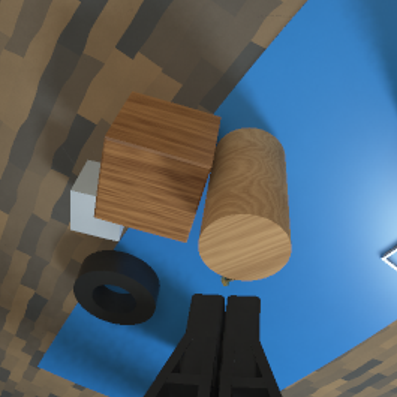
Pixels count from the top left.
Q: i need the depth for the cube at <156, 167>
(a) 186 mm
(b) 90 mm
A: a
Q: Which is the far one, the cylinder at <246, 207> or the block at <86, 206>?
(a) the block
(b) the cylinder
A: a
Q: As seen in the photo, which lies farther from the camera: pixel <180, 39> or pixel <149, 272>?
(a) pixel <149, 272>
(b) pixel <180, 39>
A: a
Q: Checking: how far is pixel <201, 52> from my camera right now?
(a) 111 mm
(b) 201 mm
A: b
